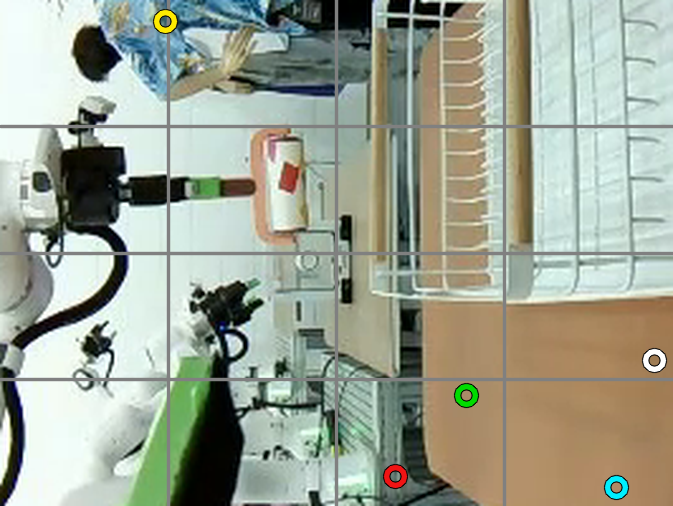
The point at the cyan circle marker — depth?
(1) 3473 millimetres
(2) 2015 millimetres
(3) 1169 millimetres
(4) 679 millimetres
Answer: 4
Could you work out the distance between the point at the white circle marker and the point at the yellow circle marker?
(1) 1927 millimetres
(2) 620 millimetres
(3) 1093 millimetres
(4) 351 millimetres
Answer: 1
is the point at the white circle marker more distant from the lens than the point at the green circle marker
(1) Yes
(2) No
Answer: 2
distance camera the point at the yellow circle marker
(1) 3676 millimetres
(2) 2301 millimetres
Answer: 2
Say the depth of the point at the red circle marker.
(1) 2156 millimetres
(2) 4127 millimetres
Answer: 1
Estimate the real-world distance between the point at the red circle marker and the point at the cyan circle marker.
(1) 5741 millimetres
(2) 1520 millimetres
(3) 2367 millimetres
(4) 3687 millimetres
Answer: 2
